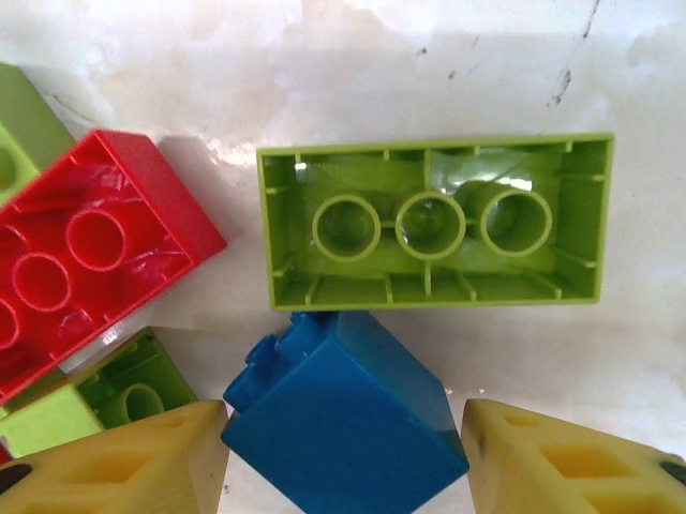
Question: Say the depth of the blue brick located at (343, 412). In cm, please. Just the number.
Answer: 8.0

Question: How much distance separates the camera from the upside-down lime brick located at (434, 225)? In cm, please. Just the number.
Answer: 9.7

Question: At what distance from the camera does the red brick located at (87, 257) appear? In cm, please. Just the number.
Answer: 8.6

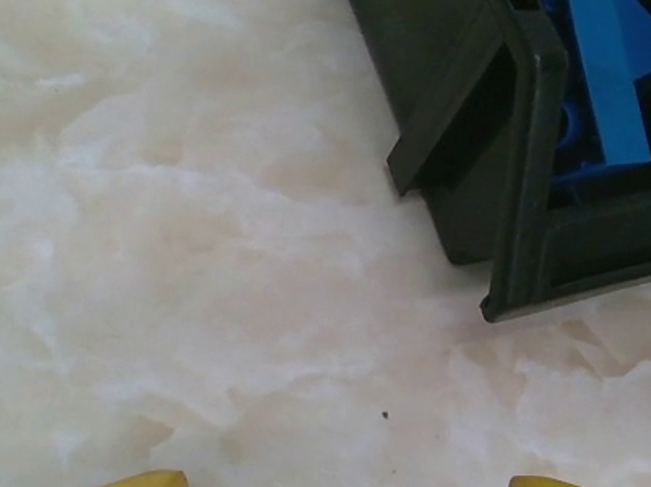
Question: Say the depth of the spot at pixel (393, 422). In cm, please. Just the number.
Answer: 17.2

Question: How much distance separates the camera from the black bin located at (469, 88)? In cm, please. Just the number.
Answer: 15.5

Question: At what distance from the camera does the spot at pixel (650, 208) appear? In cm, please. Just the number.
Answer: 17.0

